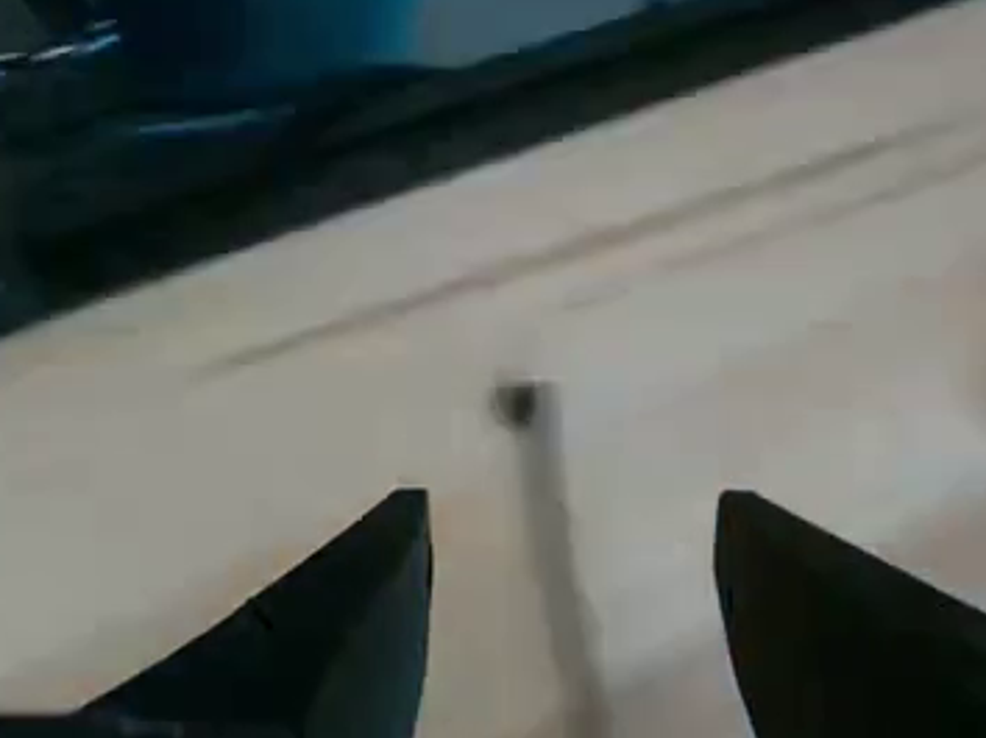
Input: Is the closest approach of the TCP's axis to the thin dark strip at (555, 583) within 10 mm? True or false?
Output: False.
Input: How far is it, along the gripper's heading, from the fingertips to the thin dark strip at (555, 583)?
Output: 0.033 m.
